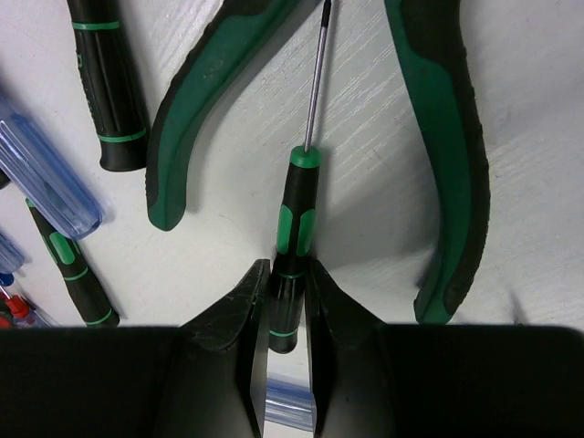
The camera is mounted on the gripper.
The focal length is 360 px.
Seen from the camera, the green pliers at (x=447, y=138) lies at a depth of 9 cm.
The camera is separated from the green-and-black screwdriver at (x=297, y=219) by 12 cm.
Measured from the camera, the surface at (x=57, y=288) is 24 cm away.
In camera coordinates, the surface at (x=141, y=315) has a depth of 22 cm.
The surface at (x=258, y=297) lies at roughly 10 cm from the camera.
